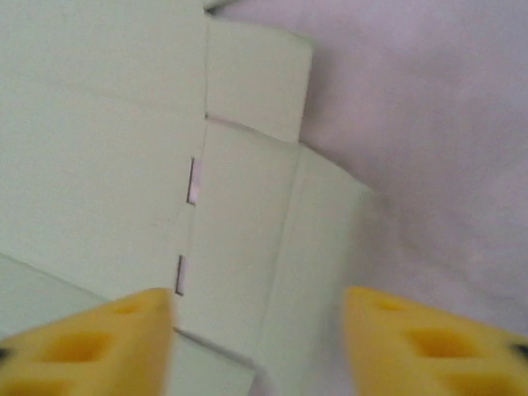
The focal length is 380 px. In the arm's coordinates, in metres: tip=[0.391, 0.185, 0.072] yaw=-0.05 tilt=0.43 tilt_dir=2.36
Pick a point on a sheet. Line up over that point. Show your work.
Sheet: pixel (71, 144)
Going straight down, the gripper lands at: (305, 228)
Offset right in the image ≈ -0.116 m
Offset up in the image ≈ 0.028 m
Image right, in the arm's axes = (cos(yaw), sin(yaw)) = (cos(-0.05), sin(-0.05)) = (0.999, -0.050)
Image up, in the arm's axes = (-sin(yaw), cos(yaw)) = (0.050, 0.999)
Move = offset right × image right + offset up × image up = -0.116 × (0.999, -0.050) + 0.028 × (0.050, 0.999) = (-0.114, 0.034) m
Target = tip + move = (0.391, 0.185) + (-0.114, 0.034) = (0.277, 0.219) m
Length of the move = √((-0.114)² + 0.034²) = 0.119 m
Lined up before moving (within 0.02 m)? 0.119 ≥ 0.02, so no
